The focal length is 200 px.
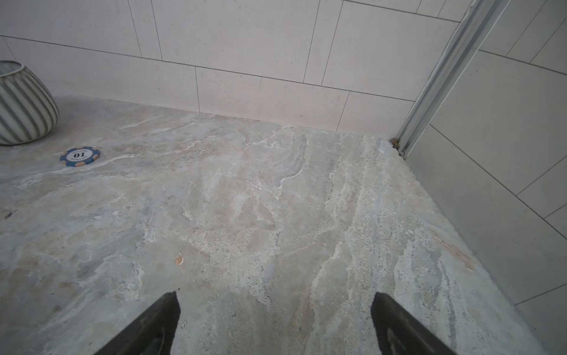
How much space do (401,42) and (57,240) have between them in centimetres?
55.2

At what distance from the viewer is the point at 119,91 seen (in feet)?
1.330

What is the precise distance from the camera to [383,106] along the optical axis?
1.394 ft

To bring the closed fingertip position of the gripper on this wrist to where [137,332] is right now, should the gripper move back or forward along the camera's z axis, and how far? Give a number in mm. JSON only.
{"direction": "back", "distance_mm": 26}

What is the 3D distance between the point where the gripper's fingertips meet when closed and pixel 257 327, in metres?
0.087

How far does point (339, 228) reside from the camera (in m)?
0.246

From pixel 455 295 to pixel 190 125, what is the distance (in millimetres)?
433

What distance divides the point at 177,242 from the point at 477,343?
293mm

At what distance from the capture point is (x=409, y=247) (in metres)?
0.240

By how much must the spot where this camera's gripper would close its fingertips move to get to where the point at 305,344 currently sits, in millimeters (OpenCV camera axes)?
(27, 64, 64)

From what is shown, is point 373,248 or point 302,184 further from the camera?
point 302,184

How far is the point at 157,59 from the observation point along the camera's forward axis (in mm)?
374

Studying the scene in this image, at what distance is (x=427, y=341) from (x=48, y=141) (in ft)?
1.461

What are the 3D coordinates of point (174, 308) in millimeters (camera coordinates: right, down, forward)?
(-43, 48, 87)

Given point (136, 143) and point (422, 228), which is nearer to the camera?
point (422, 228)

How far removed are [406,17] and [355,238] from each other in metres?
0.365

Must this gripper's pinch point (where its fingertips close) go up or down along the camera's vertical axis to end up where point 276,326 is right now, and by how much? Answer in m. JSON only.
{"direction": "down", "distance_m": 0.054}

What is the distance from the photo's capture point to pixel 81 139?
0.976 feet

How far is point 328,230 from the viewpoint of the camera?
9.51 inches

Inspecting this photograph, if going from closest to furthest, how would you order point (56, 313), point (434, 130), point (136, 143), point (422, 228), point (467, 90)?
point (56, 313) < point (422, 228) < point (136, 143) < point (467, 90) < point (434, 130)

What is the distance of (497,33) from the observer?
0.308 metres

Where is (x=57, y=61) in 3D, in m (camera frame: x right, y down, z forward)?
(-0.406, -0.230, 0.375)

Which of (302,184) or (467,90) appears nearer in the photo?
(302,184)

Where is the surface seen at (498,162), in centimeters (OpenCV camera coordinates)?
(33.1, -4.0, 29.3)

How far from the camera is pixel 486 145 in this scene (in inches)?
12.19

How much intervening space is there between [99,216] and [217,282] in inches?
5.80

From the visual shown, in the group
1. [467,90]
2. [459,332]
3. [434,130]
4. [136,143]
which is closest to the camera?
[459,332]
